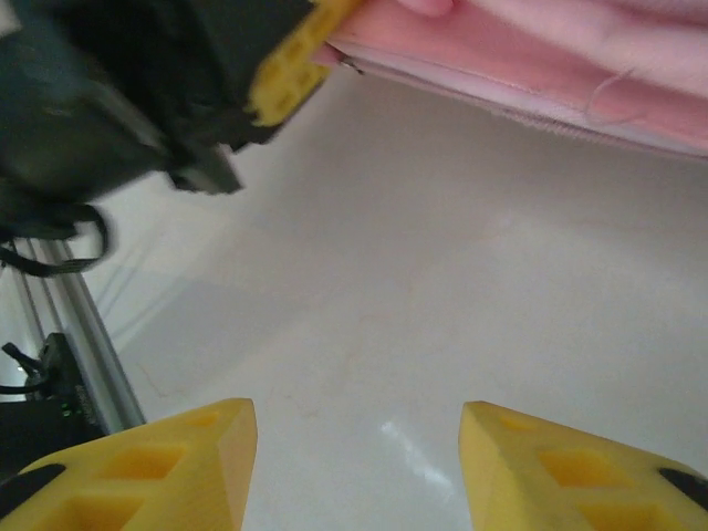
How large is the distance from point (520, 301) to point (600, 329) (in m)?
0.028

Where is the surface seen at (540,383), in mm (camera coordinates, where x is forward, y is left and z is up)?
(152, -66, -41)

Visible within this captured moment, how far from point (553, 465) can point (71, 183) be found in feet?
0.489

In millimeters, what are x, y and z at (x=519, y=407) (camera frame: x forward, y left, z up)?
(154, -60, -51)

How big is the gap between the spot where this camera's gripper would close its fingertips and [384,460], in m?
0.102

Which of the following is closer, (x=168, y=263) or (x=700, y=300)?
(x=700, y=300)

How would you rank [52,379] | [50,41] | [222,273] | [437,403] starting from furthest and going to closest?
1. [52,379]
2. [222,273]
3. [437,403]
4. [50,41]

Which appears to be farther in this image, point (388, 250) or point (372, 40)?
point (388, 250)

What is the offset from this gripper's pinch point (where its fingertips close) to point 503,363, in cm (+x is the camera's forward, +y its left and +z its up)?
(6.7, -5.5, -0.3)

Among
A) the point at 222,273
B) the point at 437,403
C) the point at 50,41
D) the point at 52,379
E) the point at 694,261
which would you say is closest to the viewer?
the point at 50,41

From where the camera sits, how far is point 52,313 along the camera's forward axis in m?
0.418

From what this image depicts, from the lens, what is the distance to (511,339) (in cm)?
16.1

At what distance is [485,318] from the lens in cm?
16.8

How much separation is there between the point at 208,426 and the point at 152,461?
0.010 m

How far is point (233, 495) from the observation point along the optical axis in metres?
0.080

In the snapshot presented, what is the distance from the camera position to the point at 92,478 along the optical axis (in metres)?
0.061

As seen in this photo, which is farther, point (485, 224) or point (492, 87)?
point (485, 224)

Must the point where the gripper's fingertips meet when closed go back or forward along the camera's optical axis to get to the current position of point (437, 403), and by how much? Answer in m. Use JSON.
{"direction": "forward", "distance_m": 0.079}

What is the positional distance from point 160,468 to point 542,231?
0.473 ft

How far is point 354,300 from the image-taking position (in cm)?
20.7

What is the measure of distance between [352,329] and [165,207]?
20.4cm

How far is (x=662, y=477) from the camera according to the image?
0.203ft

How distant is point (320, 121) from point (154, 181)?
0.176m

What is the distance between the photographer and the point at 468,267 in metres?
0.176

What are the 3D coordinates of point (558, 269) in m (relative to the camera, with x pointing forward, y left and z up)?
(0.156, -0.074, -0.001)

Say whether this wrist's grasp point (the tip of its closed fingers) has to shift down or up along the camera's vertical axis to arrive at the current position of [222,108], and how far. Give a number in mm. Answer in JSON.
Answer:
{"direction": "up", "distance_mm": 82}

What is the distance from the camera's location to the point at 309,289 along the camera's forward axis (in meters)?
0.226
